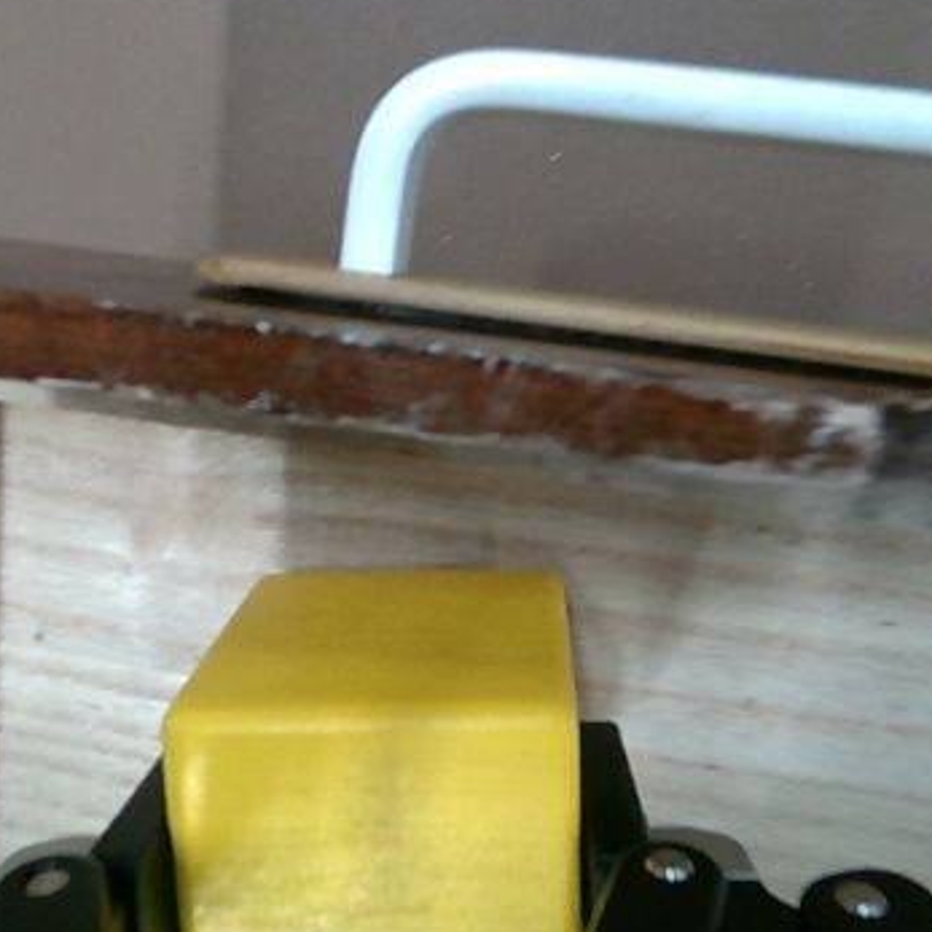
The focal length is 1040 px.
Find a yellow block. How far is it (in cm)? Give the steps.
Location: (371, 807)
Endpoints: (165, 805), (579, 800)
Size in pixels = sqrt((579 - 165)^2 + (805 - 800)^2) = 414 px
True size ≈ 5.0 cm
Distance from the camera = focal length * true size / size in pixels = 1040 * 5.0 / 414 = 12.6 cm
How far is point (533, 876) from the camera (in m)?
0.125
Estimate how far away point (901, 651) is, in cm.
16.5
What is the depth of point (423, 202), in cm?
27.2
